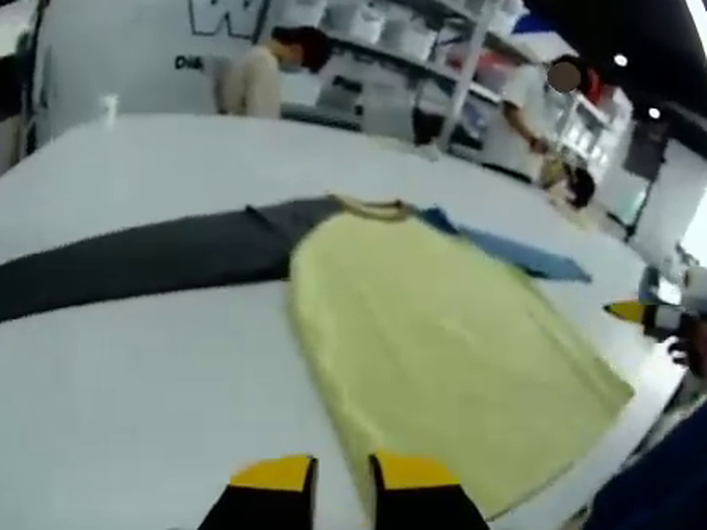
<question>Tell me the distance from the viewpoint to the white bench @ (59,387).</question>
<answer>Approximately 14.5 cm</answer>
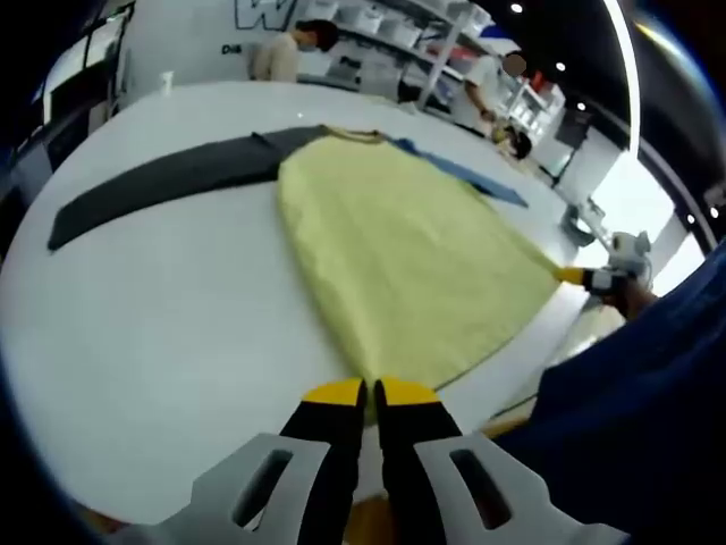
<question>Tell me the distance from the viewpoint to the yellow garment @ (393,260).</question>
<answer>Approximately 21.1 cm</answer>
